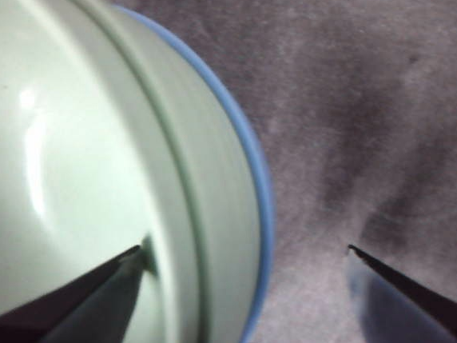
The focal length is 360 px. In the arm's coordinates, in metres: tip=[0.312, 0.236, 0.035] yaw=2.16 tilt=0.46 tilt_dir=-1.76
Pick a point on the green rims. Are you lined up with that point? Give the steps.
Green rims: pixel (184, 195)
Where the gripper would land: (262, 242)
Error right in the image ≈ 0.008 m (measured in the arm's xy plane; from this camera angle, the point appears left of the landing spot)
Error up in the image ≈ 0.027 m
Image right, in the arm's axes = (cos(yaw), sin(yaw)) = (cos(2.16), sin(2.16)) = (-0.556, 0.831)
Image up, in the arm's axes = (-sin(yaw), cos(yaw)) = (-0.831, -0.556)
Move = error right × image right + error up × image up = 0.008 × (-0.556, 0.831) + 0.027 × (-0.831, -0.556) = (-0.027, -0.008) m
New position = tip + move = (0.312, 0.236) + (-0.027, -0.008) = (0.285, 0.228) m
Distance to move = √((-0.027)² + (-0.008)²) = 0.028 m
Lined up (within 0.02 m)? 0.028 ≥ 0.02, so no
